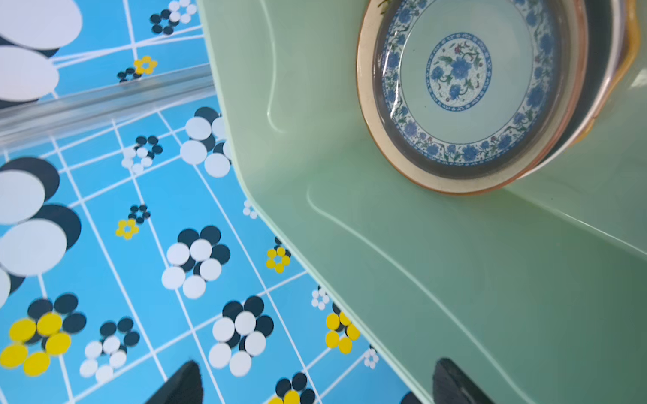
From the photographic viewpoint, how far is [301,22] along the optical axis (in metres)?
0.252

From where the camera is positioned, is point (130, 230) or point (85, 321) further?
point (130, 230)

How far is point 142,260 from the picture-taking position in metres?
0.441

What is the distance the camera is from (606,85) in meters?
0.176

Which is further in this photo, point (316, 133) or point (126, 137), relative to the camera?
point (126, 137)

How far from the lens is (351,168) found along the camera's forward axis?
0.980ft

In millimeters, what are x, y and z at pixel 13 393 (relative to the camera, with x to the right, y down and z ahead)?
(-394, 227, 335)

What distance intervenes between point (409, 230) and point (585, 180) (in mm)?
135

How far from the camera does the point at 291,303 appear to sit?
0.518m

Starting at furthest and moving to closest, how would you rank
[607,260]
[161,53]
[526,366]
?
[161,53], [607,260], [526,366]

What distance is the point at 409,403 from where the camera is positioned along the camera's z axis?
54.9 centimetres

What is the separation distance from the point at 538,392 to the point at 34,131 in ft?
2.137

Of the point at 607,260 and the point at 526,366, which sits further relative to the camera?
the point at 607,260

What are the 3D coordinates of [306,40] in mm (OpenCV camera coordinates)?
(-16, -136, 264)

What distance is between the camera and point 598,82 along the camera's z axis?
177 millimetres

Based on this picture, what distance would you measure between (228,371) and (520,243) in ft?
1.423

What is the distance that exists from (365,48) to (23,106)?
50.5 cm

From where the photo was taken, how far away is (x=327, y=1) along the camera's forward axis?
0.256 metres

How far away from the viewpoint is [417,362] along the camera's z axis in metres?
0.174

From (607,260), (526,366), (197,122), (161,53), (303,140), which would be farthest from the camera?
(197,122)

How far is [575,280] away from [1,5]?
60.5 centimetres

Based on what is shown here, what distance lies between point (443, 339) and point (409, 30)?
222 mm

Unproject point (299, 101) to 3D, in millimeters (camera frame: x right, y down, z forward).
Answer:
(-25, -94, 294)
